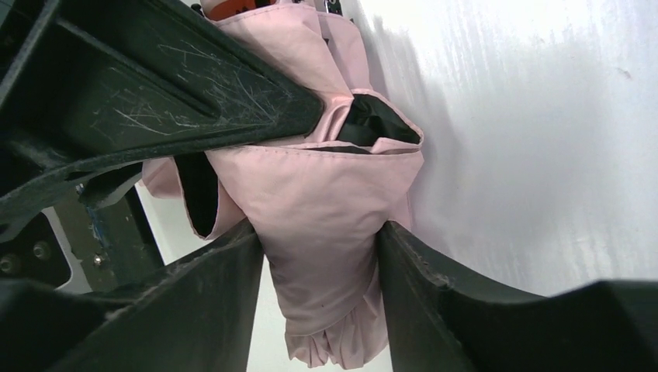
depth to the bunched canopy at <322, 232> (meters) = 0.121
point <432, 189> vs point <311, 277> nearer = point <311, 277>
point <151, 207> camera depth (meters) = 0.267
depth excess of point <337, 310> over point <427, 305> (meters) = 0.056
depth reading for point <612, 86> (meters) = 0.114
